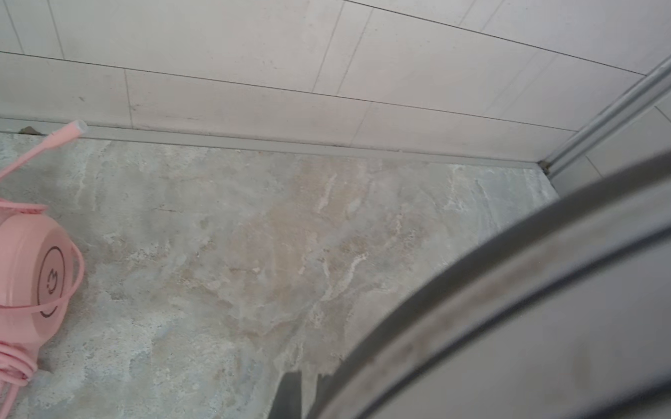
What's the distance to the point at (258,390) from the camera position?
12.5 inches
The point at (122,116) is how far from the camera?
16.2 inches
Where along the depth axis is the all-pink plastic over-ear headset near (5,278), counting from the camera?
7.9 inches
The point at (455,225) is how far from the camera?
21.0 inches
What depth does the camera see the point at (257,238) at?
15.6 inches
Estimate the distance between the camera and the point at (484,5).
16.7 inches
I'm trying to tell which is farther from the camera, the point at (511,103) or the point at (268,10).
the point at (511,103)
